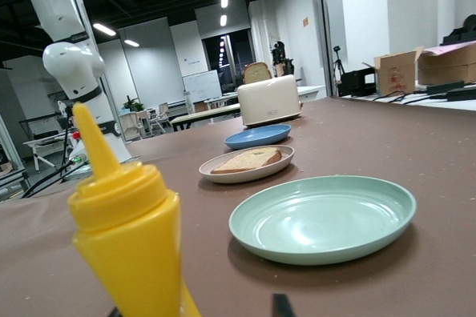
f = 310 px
remaining end effector advance to the mint green plate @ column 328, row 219: 19.5 cm.
sideways and up-down fingertip shift to the bottle @ column 126, row 214: Left: 1.8 cm, up: 6.3 cm.
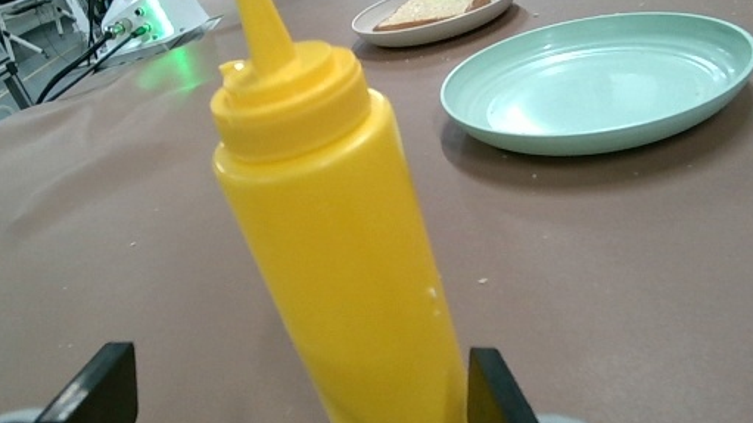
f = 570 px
remaining end effector advance to the mint green plate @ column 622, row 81: 24.3 cm.
sideways and up-down fingertip shift to the mint green plate: Right: 20.7 cm, up: 8.1 cm.
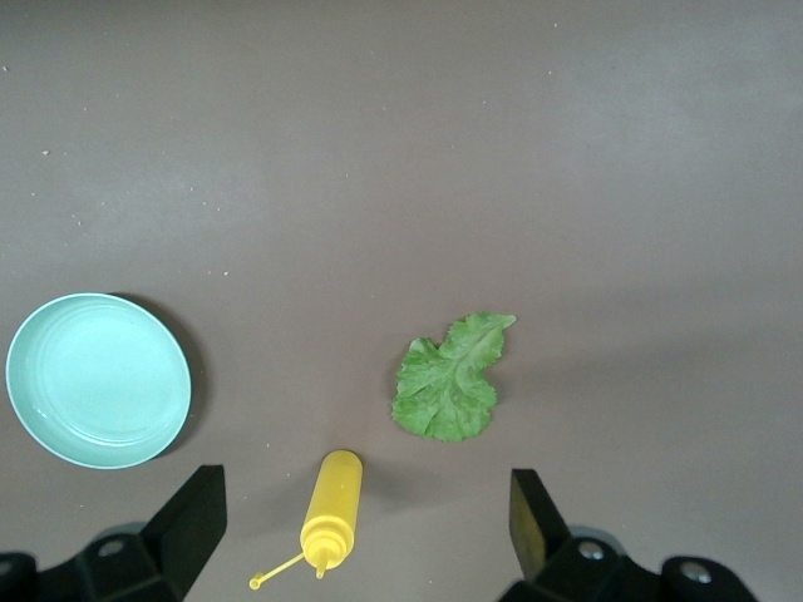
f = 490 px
remaining end effector advance to the green lettuce leaf: 36.8 cm.
sideways and up-down fingertip shift to the yellow squeeze bottle: Left: 5.2 cm, down: 16.3 cm.
